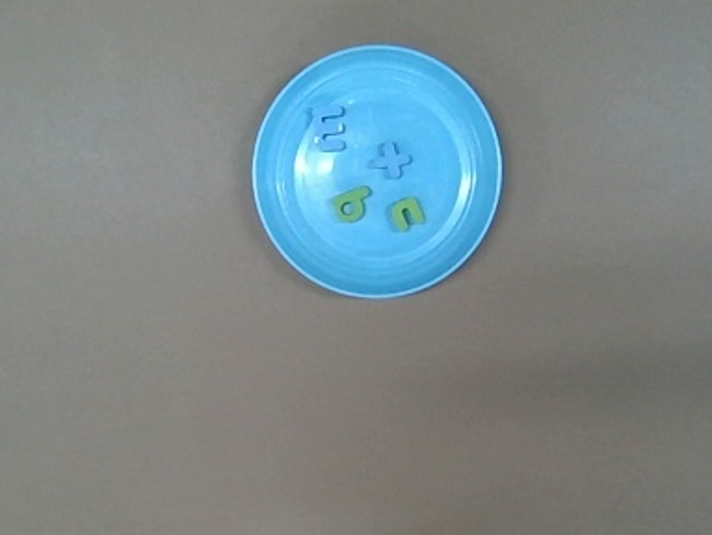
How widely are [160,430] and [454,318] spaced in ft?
0.915

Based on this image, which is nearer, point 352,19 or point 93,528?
point 352,19

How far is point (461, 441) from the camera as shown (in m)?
0.631

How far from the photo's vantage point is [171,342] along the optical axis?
0.626 meters

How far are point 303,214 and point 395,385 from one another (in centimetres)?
16.8

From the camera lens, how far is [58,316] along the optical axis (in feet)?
2.050

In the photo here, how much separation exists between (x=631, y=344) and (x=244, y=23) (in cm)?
42.2

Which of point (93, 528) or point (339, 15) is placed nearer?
point (339, 15)

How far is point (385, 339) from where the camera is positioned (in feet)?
2.044

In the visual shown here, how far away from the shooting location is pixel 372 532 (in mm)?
640

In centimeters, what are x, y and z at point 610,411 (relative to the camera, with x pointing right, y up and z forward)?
(22.4, -12.7, 62.7)

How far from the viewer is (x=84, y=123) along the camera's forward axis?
609 millimetres

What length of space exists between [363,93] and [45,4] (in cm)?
27.0

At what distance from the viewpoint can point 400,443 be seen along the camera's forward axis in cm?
63.2

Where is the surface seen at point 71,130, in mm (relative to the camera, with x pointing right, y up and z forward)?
(-239, 114, 610)

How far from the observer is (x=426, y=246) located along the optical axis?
1.979ft

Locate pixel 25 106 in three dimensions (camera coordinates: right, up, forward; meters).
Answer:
(-0.277, 0.134, 0.609)

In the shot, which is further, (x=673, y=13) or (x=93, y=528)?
(x=93, y=528)

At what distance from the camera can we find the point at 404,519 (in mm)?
638

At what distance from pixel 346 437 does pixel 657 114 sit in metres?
0.377

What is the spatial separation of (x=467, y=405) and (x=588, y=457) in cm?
11.9
